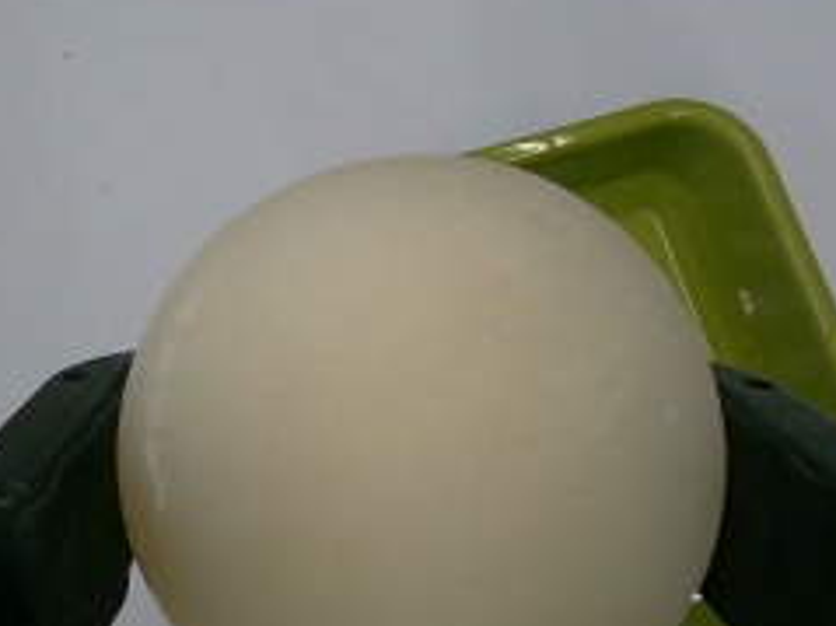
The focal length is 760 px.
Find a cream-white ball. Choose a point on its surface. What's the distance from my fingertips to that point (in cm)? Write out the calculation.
Where the fingertips would meet: at (387, 400), depth ≈ 11.2 cm
Cream-white ball: at (424, 442), depth ≈ 7.2 cm
Ahead = object depth − fingertip depth = 7.2 − 11.2 = -4.0 cm
Right of the fingertips ≈ 0.0 cm
Down from the fingertips ≈ 0.1 cm
Straight-line distance = √(ahead² + right² + down²) = √((-4.0)² + 0.0² + 0.1²) = 4.0 cm
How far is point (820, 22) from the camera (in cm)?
21.1
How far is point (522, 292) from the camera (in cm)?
7.3
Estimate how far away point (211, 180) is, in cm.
21.2
